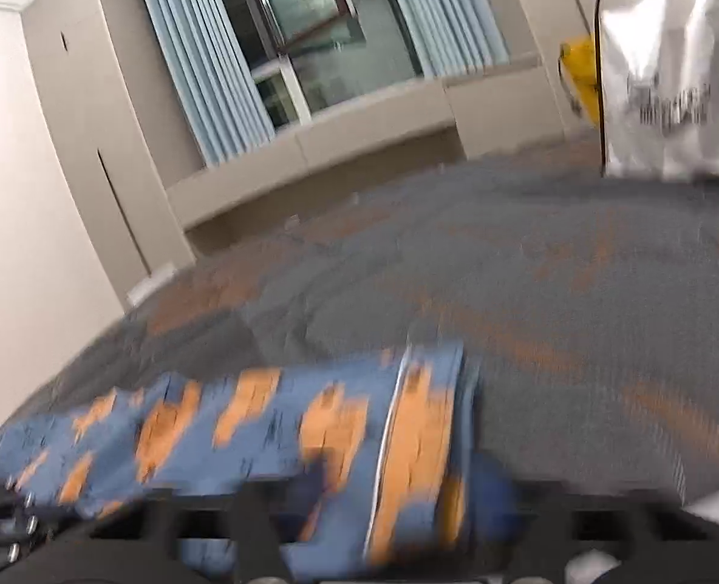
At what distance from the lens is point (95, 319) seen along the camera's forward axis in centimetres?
202.7

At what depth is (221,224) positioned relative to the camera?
245.5cm

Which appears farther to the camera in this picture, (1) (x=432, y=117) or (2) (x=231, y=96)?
(2) (x=231, y=96)

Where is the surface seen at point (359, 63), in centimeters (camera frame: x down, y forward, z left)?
(-144.3, 255.6, 3.1)

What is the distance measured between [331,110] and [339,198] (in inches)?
25.69

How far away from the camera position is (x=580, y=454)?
16.6 centimetres

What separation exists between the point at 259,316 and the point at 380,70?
8.072 feet

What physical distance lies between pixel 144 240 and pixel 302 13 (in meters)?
1.63

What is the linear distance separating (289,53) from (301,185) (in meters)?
0.85

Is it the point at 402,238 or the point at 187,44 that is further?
the point at 187,44

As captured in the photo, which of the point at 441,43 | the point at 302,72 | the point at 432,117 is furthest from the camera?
the point at 302,72

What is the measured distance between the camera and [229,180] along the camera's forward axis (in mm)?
2006

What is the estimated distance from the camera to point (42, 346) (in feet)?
5.39

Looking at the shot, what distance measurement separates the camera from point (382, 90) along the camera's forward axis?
2545 mm

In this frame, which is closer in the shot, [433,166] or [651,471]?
[651,471]

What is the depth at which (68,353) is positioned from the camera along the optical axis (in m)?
1.78

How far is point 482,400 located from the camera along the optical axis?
0.23 meters

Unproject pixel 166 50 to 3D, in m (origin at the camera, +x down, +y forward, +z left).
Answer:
(-1.453, 2.190, 1.159)

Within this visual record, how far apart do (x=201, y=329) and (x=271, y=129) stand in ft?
6.50

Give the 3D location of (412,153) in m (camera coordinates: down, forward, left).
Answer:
(-0.724, 2.247, -0.263)

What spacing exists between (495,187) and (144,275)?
6.387 feet

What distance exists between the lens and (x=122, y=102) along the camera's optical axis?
1.88 metres

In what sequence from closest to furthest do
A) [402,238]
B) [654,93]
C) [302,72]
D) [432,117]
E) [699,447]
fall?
[699,447] < [654,93] < [402,238] < [432,117] < [302,72]
